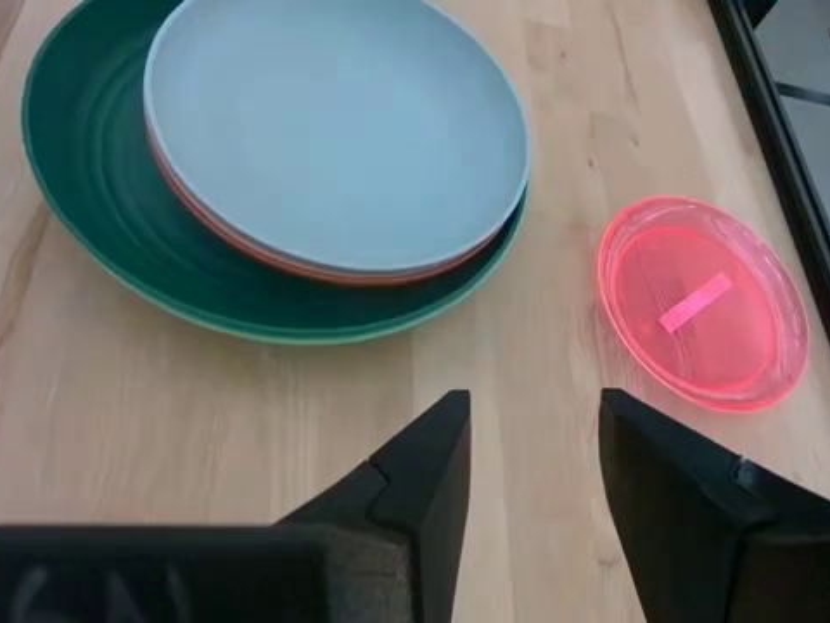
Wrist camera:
Is it true that the part of the dark green plate at pixel (87, 225) is anywhere but the right half of the image?
[1] yes
[2] no
-> 1
If something struck the dark green plate at pixel (87, 225) on its left as seen in the photo, would the dark green plate at pixel (87, 225) move toward the middle or the edge of the frame?
[1] the middle
[2] the edge
-> 1
